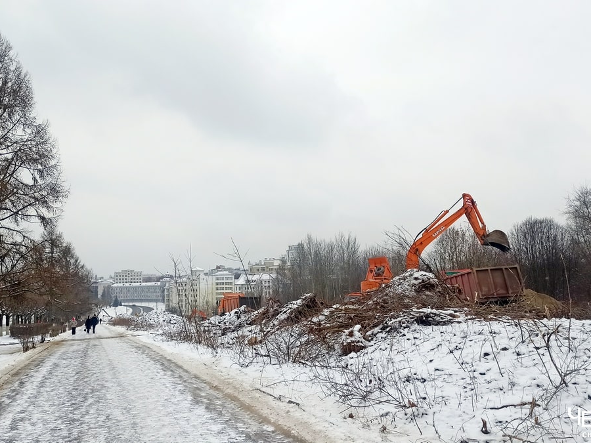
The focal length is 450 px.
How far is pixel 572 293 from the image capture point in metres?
45.2

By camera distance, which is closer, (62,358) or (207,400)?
(207,400)

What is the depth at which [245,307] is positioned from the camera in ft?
72.8

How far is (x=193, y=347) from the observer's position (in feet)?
57.1

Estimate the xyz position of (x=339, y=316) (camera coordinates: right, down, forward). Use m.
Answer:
(1.06, 2.28, 11.04)

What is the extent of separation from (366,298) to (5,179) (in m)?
17.6

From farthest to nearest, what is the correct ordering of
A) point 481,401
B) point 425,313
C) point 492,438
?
point 425,313 > point 481,401 > point 492,438

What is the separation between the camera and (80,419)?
20.8ft

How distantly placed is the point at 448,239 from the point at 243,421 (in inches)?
1741

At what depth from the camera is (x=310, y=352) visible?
33.5ft

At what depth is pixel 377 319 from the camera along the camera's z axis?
1029 cm

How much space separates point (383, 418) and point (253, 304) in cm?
2188

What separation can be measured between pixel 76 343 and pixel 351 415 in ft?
74.7

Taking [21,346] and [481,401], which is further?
[21,346]

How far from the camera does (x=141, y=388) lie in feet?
28.7

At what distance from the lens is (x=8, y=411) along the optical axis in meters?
6.98

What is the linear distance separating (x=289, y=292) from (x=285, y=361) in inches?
1377

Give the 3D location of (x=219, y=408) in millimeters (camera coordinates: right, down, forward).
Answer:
(-1178, 2899, 6979)

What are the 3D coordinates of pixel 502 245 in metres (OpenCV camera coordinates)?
(7.45, 0.86, 16.85)

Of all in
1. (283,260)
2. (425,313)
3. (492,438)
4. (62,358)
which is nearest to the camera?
(492,438)

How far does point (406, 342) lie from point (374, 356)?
0.68 meters

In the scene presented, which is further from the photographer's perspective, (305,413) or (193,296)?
(193,296)

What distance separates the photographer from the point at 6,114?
21.0 meters
